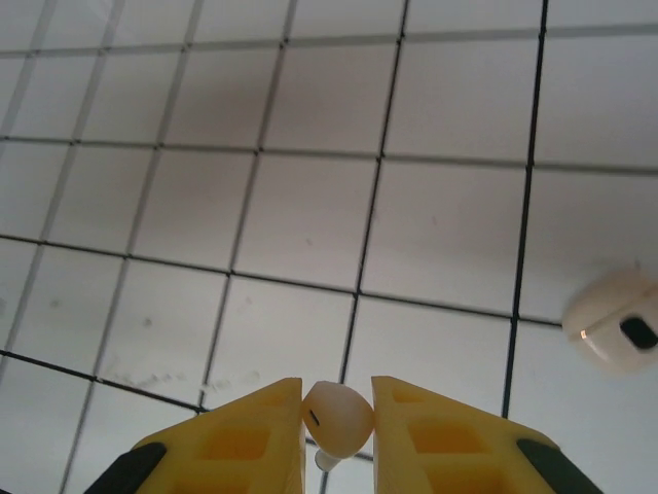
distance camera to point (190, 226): 32.8 centimeters
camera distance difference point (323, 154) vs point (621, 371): 9.8 centimeters
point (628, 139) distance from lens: 25.1 centimeters
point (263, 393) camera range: 8.1 centimeters
